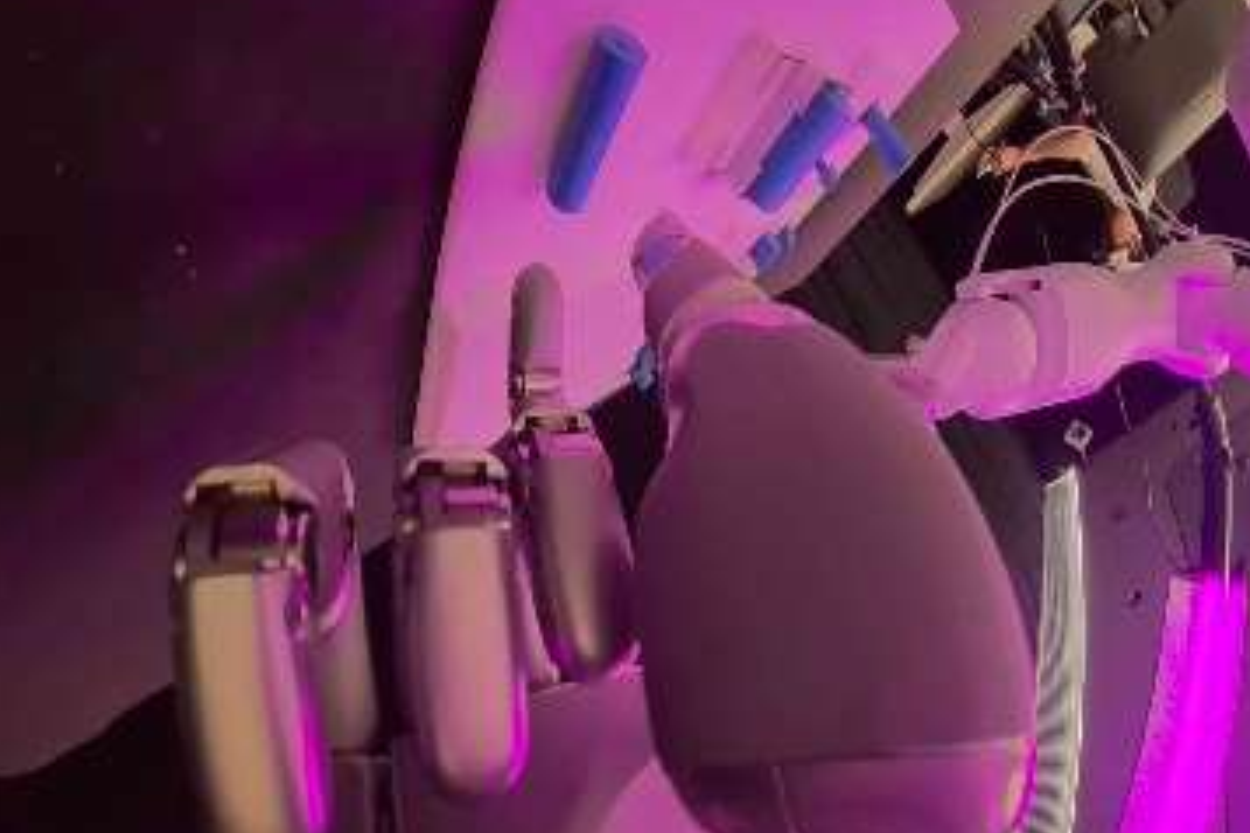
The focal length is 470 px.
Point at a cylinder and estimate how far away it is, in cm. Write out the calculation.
Position in the image: (596, 120)
Endpoints: (556, 204), (626, 36)
Apparent span = √((626 - 556)² + (204 - 36)²) = 182 px
Real span ≈ 4.8 cm
Distance = focal length · real span / apparent span = 470 · 4.8 / 182 = 12.4 cm
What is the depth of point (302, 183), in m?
0.095
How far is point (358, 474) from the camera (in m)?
0.228
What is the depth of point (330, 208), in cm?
10.6
